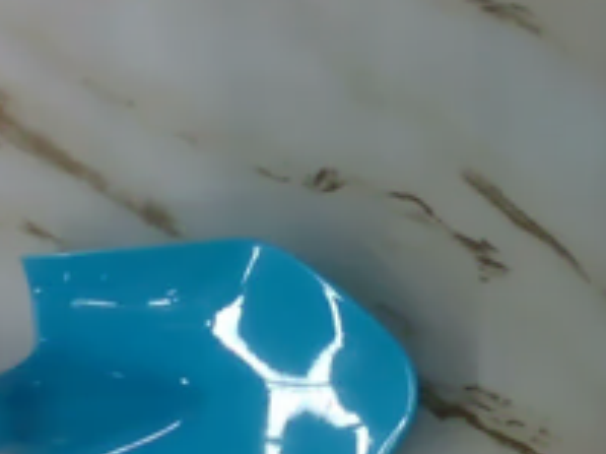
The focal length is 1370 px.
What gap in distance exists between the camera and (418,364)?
42.1cm

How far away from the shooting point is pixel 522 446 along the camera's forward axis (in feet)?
1.38

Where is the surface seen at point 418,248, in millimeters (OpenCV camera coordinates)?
(36, 7, 422)

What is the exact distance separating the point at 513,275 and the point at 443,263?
0.02 meters

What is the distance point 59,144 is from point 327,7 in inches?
3.63

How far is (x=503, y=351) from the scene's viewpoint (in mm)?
420

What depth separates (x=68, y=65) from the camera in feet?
1.40

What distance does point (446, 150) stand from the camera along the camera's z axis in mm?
422

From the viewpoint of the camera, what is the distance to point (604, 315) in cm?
41.9

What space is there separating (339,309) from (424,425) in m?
0.05

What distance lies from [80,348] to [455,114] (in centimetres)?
13.4

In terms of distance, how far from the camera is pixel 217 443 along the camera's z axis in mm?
411

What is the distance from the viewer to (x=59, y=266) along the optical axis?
410 millimetres

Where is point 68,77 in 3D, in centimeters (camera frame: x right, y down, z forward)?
(-7.2, -4.6, 42.7)

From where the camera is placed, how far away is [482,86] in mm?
422

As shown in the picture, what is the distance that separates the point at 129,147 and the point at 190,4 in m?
0.05

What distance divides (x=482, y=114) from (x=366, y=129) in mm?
36

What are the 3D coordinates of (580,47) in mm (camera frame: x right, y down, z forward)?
(86, -55, 422)
